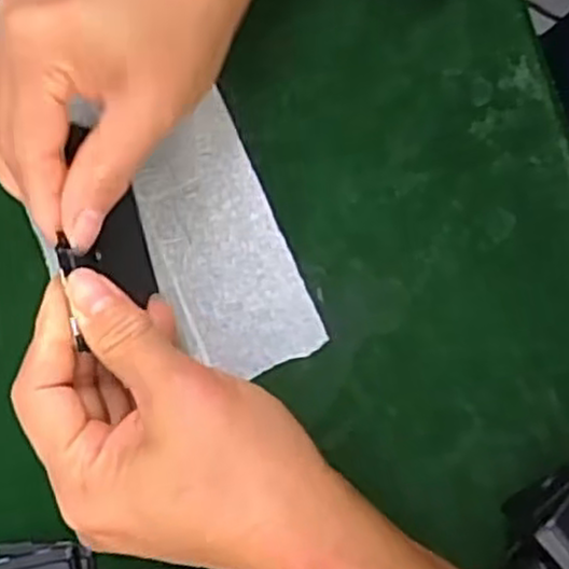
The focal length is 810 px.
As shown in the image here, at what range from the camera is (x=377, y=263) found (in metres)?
0.331

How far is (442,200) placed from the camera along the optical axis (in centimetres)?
33.2

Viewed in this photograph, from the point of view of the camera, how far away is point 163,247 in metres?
0.342

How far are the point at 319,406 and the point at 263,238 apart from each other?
0.072 meters

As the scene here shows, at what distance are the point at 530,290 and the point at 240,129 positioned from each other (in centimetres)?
13.5

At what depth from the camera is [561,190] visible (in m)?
0.329

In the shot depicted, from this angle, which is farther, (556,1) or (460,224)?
(556,1)

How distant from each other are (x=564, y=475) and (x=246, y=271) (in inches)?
5.55

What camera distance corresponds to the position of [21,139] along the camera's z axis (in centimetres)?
26.4

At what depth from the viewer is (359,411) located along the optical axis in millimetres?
327

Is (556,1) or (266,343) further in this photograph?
(556,1)

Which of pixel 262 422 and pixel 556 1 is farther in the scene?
pixel 556 1

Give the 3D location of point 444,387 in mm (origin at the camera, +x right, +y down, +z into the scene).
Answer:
(62, 40, 323)

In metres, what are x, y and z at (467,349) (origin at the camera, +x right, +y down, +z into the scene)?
(0.071, 0.025, 0.324)

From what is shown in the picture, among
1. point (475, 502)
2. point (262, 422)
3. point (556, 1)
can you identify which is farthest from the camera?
point (556, 1)

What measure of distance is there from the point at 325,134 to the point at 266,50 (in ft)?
0.150

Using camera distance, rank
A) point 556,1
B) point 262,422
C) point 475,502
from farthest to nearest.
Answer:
point 556,1, point 475,502, point 262,422

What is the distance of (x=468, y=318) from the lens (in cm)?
32.5

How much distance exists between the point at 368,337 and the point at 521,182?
88 millimetres

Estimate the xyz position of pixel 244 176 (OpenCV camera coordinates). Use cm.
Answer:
(-1.7, -4.6, 34.3)

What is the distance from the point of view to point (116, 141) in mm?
274

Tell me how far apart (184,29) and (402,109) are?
0.359 ft

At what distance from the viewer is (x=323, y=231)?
336mm
